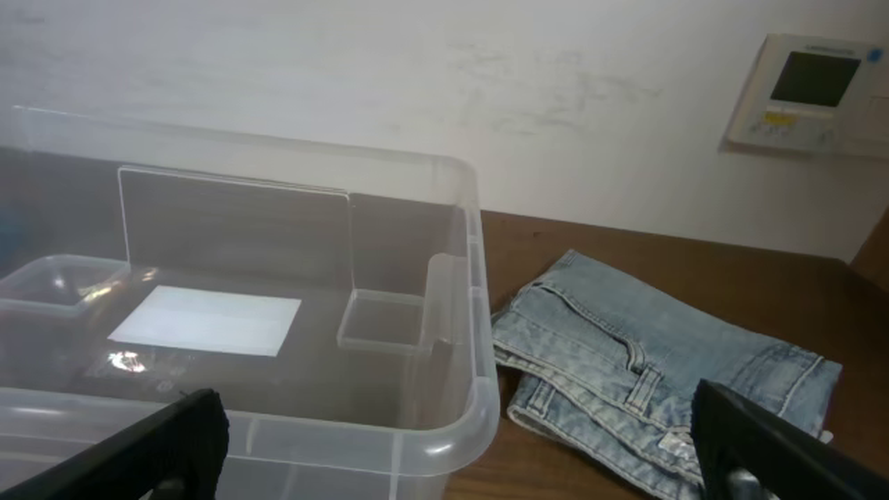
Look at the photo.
- Should the operator aim the camera further left or right to frame the denim located at 613,347 in the middle?
a) right
b) left
- a) right
- Which side of the denim located at 613,347 do I nudge, right or left, so it ends up closer to the middle of the image?
a) left
b) right
- b) right
- If the image were cropped to keep only x >= width / 2, would the part of the container located at 252,265 be cut out?
a) no
b) yes
- b) yes
